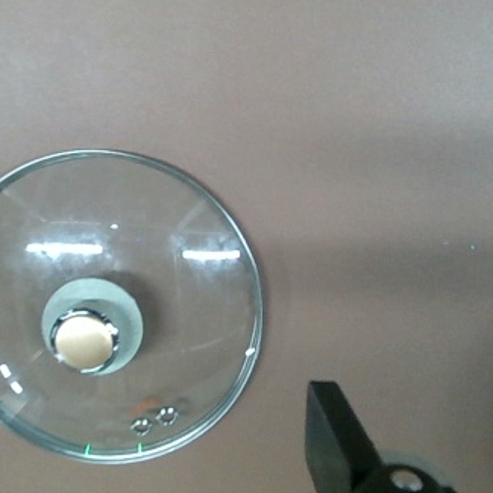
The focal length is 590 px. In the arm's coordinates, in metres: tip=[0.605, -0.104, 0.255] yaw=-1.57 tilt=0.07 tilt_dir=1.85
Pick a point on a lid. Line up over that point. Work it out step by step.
Lid: pixel (100, 293)
Where the gripper would land: (183, 236)
Gap right in the picture ≈ -0.056 m
Gap up in the picture ≈ -0.033 m
Picture right, in the arm's axes = (cos(yaw), sin(yaw)) = (cos(-1.57), sin(-1.57)) = (0.001, -1.000)
Picture up, in the arm's axes = (-sin(yaw), cos(yaw)) = (1.000, 0.001)
Move = gap right × picture right + gap up × picture up = -0.056 × (0.001, -1.000) + (-0.033) × (1.000, 0.001) = (-0.033, 0.056) m
Target = tip + move = (0.605, -0.104) + (-0.033, 0.056) = (0.572, -0.048) m
Distance to move = √((-0.033)² + 0.056²) = 0.065 m
Already lined up (within 0.02 m)? 0.065 ≥ 0.02, so no
